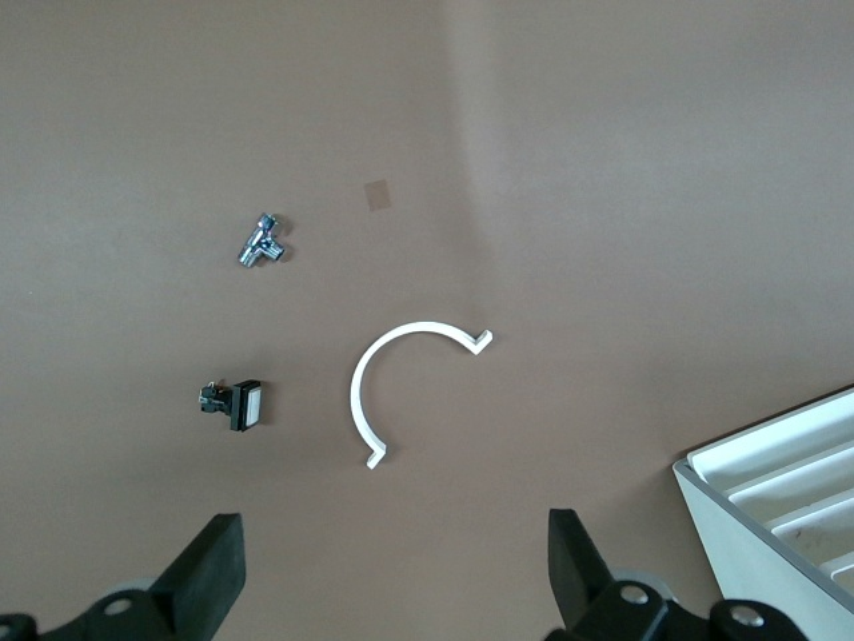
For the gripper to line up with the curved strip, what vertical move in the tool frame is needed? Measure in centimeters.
up 0.8
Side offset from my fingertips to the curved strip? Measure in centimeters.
right 5.5
